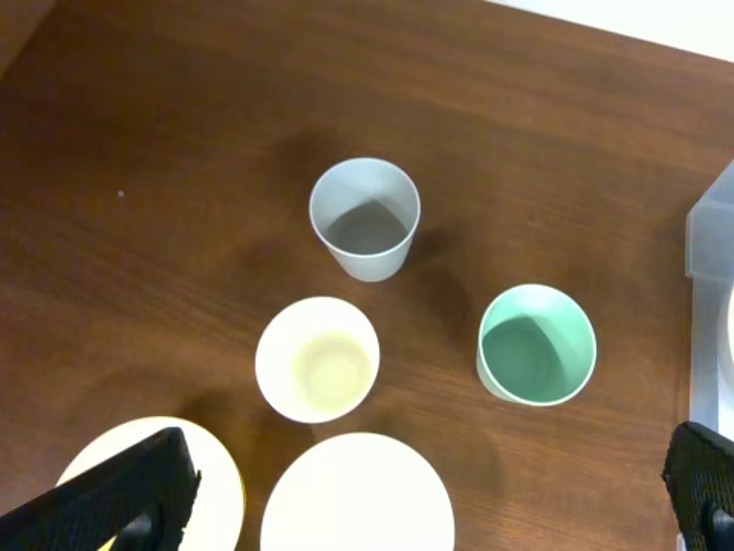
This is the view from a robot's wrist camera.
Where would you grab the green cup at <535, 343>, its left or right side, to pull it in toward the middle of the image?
Left
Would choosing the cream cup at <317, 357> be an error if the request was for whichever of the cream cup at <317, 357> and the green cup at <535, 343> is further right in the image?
Yes
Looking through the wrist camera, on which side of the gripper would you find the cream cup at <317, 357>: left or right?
Left
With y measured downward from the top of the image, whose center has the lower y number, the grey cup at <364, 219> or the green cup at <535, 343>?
The grey cup
